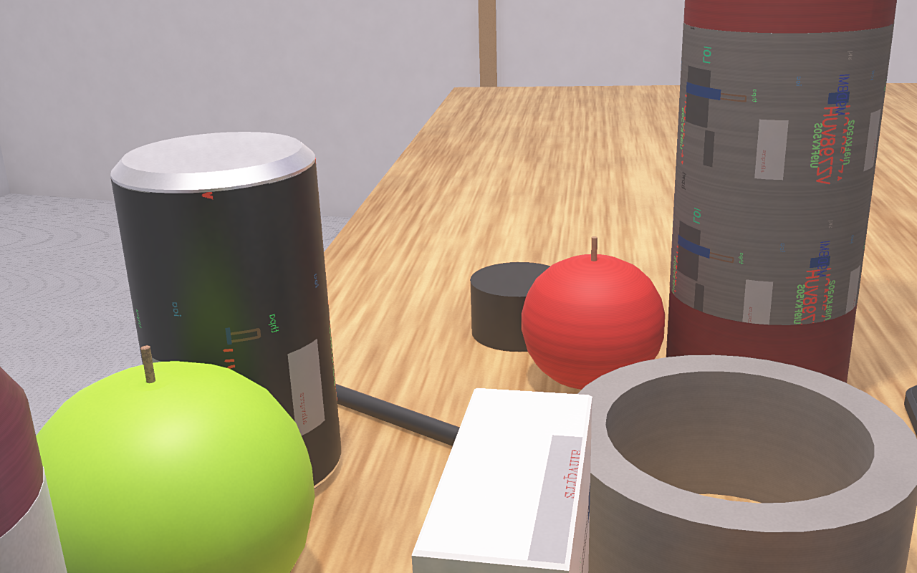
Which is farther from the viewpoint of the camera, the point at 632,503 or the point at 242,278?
the point at 242,278

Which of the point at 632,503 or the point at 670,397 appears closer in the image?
the point at 632,503

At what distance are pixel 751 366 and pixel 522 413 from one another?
4.98 inches

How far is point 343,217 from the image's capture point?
3.026 metres

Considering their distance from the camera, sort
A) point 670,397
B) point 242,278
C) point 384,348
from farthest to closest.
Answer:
1. point 384,348
2. point 670,397
3. point 242,278

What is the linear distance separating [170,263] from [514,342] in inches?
7.55

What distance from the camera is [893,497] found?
0.247 m

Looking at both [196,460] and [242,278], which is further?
[242,278]

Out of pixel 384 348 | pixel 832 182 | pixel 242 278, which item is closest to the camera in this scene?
pixel 242 278

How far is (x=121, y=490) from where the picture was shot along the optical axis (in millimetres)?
236

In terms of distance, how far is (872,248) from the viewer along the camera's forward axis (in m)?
0.562

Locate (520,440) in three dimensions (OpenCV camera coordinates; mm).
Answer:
(14, 34, 213)

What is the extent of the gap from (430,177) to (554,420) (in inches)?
21.29

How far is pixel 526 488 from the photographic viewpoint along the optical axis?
19.5 cm

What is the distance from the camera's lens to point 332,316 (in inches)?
19.43

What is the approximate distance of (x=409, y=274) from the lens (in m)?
0.547

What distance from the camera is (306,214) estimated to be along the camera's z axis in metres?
0.310

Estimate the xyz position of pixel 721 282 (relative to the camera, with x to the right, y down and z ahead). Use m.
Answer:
(0.103, -0.002, 0.372)

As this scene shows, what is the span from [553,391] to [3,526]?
0.884 feet

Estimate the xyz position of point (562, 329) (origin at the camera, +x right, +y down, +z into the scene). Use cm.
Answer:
(4.1, 1.7, 38.1)

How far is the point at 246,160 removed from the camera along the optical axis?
0.300 meters

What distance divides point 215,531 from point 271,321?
8.3cm

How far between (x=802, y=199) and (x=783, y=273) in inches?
1.15
